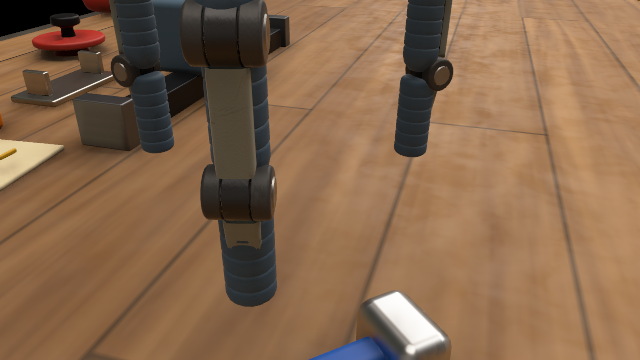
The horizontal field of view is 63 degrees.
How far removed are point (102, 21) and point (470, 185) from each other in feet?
2.763

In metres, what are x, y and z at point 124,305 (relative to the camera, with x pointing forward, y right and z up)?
(0.294, -0.109, -0.070)

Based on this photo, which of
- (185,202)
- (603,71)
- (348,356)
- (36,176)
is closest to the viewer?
(348,356)

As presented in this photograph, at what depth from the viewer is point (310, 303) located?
296 millimetres

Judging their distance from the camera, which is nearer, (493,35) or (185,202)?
(185,202)

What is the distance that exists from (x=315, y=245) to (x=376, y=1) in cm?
99.1

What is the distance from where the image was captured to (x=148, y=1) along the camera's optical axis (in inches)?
9.00

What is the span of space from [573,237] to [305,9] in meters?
0.887

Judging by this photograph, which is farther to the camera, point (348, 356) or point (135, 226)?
point (135, 226)

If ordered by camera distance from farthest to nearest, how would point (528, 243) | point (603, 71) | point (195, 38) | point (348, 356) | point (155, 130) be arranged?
point (603, 71), point (528, 243), point (155, 130), point (348, 356), point (195, 38)

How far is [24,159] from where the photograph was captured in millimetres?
449

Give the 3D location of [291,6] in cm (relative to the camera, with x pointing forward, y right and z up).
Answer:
(115.2, -6.2, 38.0)

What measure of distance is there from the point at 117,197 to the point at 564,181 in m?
0.355

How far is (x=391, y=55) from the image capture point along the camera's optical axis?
782 millimetres

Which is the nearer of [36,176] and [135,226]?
[135,226]

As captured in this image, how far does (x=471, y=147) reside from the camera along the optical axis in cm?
48.7

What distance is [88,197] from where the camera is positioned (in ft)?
1.318

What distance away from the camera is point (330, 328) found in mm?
279

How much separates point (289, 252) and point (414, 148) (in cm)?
12.7

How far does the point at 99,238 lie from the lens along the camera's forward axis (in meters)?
0.353

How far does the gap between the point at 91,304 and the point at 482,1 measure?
116.2 cm

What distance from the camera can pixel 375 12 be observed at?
3.585 feet

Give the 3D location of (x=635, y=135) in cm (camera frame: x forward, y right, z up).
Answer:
(51.4, 30.8, 4.3)
